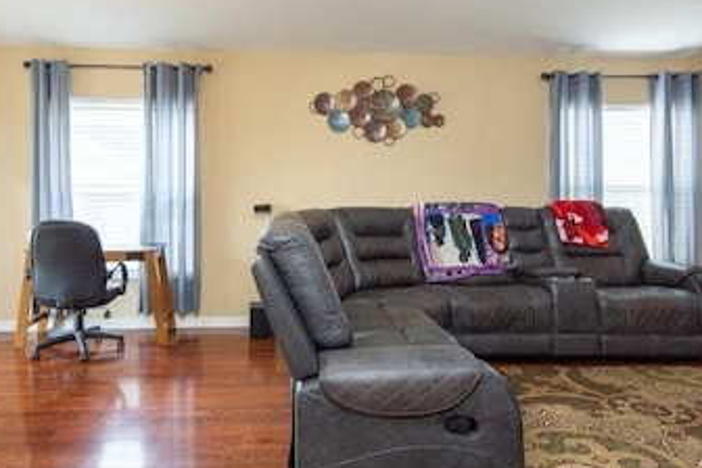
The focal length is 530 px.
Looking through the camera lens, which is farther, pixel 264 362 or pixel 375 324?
pixel 264 362

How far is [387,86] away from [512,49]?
3.60 feet

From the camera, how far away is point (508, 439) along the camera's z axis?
187 cm

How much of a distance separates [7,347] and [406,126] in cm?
370

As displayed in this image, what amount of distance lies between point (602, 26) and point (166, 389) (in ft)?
13.4

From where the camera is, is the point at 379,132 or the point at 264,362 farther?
the point at 379,132

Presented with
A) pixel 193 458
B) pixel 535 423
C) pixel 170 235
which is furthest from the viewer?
pixel 170 235

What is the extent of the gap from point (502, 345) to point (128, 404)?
96.2 inches

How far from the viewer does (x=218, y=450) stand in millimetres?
2391

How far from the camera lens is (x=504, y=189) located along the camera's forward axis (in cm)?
503

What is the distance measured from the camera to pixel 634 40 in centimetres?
466

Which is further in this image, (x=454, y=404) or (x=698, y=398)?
(x=698, y=398)

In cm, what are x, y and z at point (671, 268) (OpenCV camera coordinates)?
(226, 22, 429)

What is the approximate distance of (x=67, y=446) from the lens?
7.69ft

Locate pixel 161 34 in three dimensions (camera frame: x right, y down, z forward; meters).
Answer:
(-1.52, -1.60, 3.96)

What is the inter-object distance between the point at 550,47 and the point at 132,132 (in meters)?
3.63

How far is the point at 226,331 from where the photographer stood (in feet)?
14.7

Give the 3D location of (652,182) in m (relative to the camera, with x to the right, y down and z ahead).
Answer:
(2.59, -0.49, 5.14)

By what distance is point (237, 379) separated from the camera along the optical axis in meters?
3.30

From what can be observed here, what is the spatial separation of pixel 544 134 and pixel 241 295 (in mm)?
3047

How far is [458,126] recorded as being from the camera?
16.1ft

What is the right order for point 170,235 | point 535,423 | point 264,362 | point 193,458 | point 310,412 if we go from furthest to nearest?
point 170,235 → point 264,362 → point 535,423 → point 193,458 → point 310,412

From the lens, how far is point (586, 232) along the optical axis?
14.8 feet
